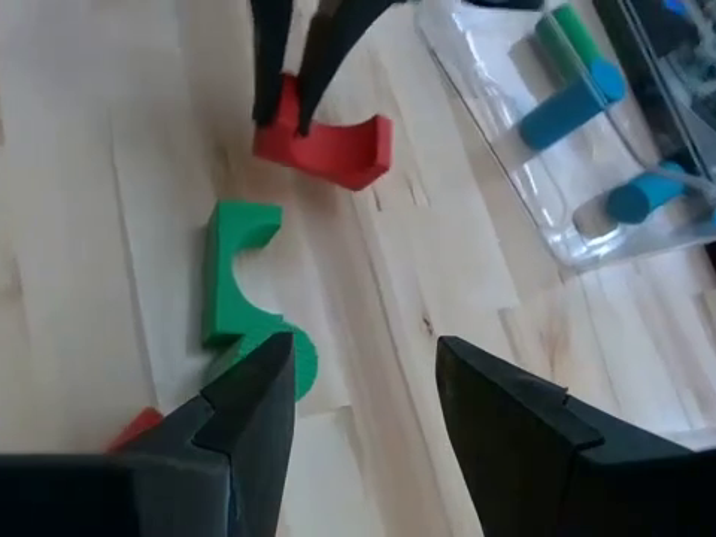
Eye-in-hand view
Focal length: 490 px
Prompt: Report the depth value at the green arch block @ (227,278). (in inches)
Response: 7.8 in

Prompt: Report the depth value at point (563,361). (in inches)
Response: 12.2 in

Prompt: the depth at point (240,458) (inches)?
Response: 2.6 in

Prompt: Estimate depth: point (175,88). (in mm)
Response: 247 mm

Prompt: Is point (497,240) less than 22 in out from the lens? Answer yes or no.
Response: yes

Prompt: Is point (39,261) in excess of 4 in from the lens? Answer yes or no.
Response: yes

